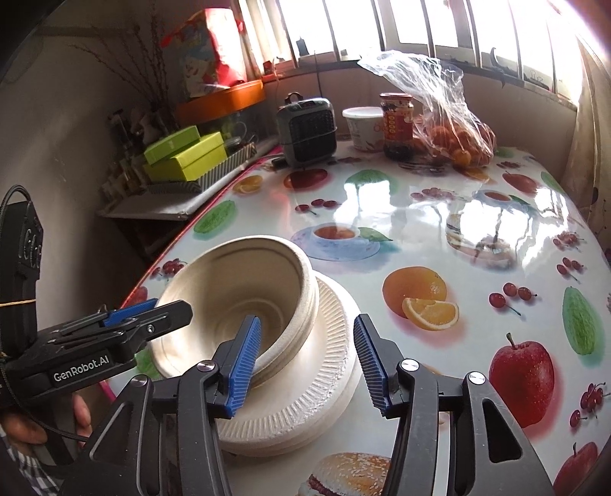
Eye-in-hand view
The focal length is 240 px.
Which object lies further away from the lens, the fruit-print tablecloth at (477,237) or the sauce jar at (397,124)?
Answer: The sauce jar
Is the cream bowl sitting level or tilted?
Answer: The cream bowl is tilted on its side.
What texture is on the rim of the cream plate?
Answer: The plate's rim has a ridged texture.
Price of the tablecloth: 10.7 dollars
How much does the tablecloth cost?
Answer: The tablecloth costs 10.7 dollars.
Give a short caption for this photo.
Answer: Gripper reaching towards tableware on a table
